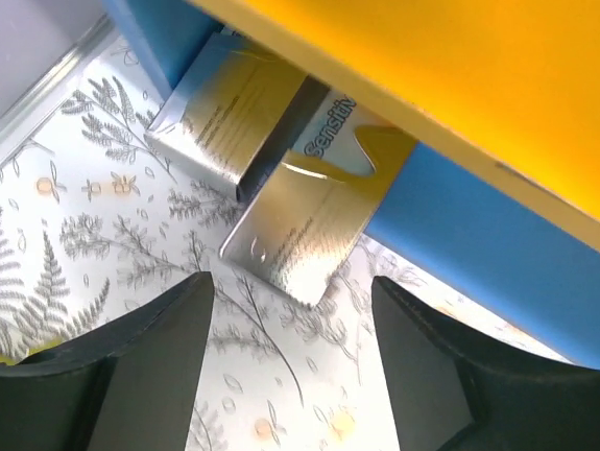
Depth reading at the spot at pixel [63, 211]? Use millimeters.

221 millimetres.

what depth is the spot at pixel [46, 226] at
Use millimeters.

219 millimetres.

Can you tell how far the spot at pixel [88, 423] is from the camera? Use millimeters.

62 millimetres.

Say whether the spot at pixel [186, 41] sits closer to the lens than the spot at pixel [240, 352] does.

Yes.

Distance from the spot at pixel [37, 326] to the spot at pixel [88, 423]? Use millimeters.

186 millimetres.

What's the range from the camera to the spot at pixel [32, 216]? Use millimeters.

220 millimetres.

